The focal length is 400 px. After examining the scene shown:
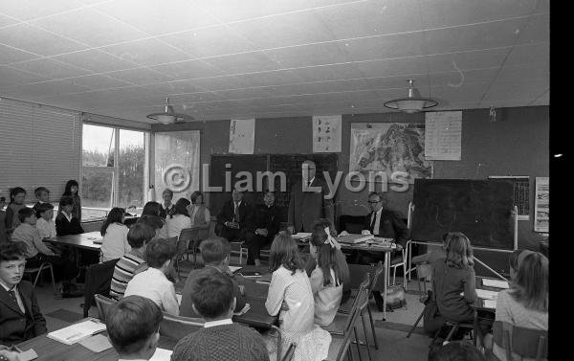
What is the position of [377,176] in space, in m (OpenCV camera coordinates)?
(1.59, -0.07, 7.03)

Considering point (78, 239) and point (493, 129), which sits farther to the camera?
point (493, 129)

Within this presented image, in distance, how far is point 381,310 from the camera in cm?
469

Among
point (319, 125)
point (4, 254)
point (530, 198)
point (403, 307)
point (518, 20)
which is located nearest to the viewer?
point (4, 254)

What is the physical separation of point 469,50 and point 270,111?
4062mm

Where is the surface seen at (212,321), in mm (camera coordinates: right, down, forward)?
(-336, 638, 1809)

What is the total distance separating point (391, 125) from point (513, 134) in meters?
1.87

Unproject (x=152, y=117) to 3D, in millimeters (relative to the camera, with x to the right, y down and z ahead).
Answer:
(-1834, -861, 5441)

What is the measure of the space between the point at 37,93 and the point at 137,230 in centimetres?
396

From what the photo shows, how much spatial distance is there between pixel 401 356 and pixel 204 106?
4.75 m

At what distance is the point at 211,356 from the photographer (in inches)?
58.6

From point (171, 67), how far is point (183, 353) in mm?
3334

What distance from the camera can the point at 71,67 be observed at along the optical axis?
4301 mm

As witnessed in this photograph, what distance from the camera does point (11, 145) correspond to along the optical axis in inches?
251

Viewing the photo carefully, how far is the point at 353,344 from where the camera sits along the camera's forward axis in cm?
371

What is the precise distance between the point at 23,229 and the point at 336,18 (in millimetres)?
4382

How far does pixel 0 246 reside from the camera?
7.97 ft

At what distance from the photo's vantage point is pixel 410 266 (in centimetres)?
601

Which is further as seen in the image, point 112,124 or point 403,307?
point 112,124

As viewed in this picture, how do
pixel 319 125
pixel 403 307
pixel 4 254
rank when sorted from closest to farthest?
pixel 4 254, pixel 403 307, pixel 319 125

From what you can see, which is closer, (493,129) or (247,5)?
(247,5)

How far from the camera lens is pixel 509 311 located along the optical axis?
7.63ft

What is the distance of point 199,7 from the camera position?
2719 millimetres
